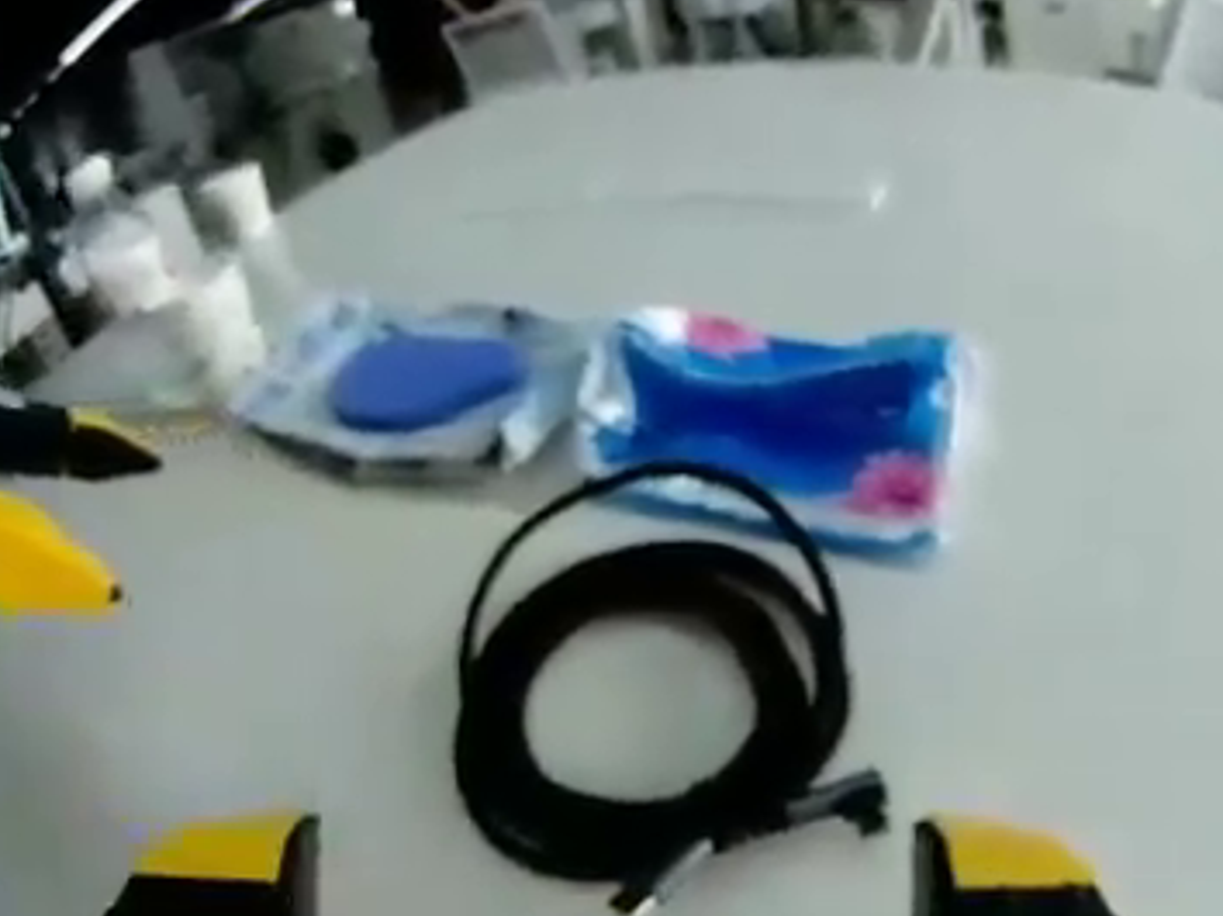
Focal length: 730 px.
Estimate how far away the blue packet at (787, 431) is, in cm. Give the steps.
Physical size ~ 13.1 cm
Endpoints: (583, 408), (946, 449)
Size in the image = sqrt((946 - 583)**2 + (449 - 408)**2) = 365 px
Depth = focal length * physical size / size in the image = 730 * 13.1 / 365 = 26.2 cm
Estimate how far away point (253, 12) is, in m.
3.570
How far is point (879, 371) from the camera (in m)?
0.232
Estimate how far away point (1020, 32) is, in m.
2.083
